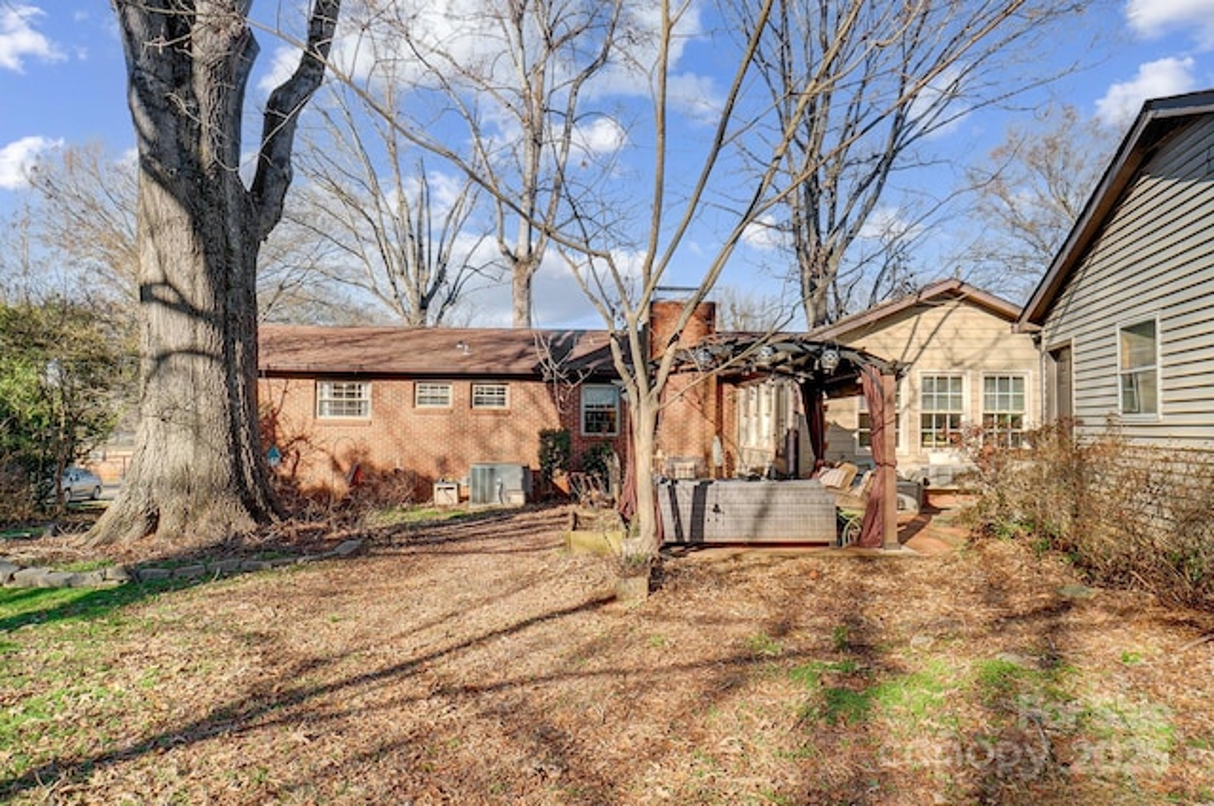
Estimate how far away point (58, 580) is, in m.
6.973
